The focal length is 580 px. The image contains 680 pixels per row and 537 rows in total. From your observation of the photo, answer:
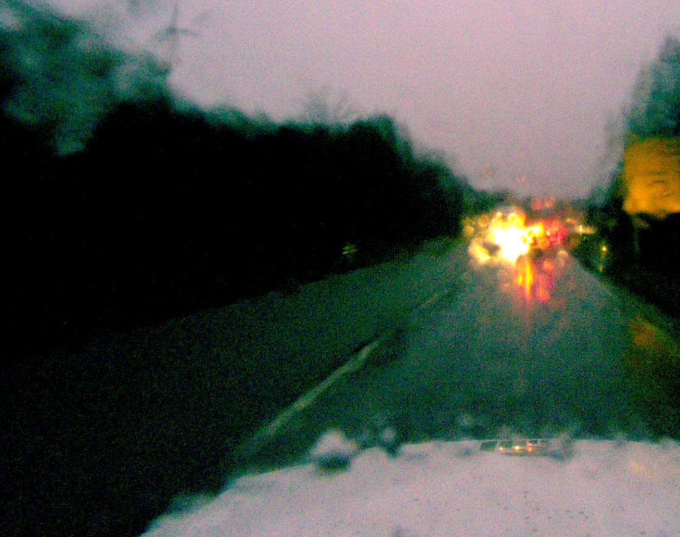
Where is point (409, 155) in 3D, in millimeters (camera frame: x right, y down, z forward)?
(6652, -10627, 55305)

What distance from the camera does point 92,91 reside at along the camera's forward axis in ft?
59.8

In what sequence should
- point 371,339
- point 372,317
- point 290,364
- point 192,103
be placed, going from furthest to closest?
point 192,103, point 372,317, point 371,339, point 290,364

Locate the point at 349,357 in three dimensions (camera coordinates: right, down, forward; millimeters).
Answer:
(171, 993, 6989)

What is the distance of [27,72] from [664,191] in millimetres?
17616

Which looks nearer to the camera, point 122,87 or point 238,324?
point 238,324

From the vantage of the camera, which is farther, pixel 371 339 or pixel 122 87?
pixel 122 87

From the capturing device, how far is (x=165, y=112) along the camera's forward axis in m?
20.2

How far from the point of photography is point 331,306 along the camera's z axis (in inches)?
455

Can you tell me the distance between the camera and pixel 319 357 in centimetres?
718

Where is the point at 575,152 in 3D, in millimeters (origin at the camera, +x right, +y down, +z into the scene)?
(7829, -3857, 18225)

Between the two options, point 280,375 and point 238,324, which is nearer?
point 280,375

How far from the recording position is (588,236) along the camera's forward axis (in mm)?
18185

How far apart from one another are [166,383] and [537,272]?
77.4ft

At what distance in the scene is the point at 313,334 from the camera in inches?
341

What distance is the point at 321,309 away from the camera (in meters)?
10.8

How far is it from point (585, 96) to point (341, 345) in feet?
46.5

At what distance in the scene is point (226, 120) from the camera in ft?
77.9

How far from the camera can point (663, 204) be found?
17.1 meters

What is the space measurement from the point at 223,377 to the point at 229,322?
350 cm

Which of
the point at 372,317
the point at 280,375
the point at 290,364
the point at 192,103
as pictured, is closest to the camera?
the point at 280,375

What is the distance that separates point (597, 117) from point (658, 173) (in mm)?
2783

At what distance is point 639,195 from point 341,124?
23242 mm
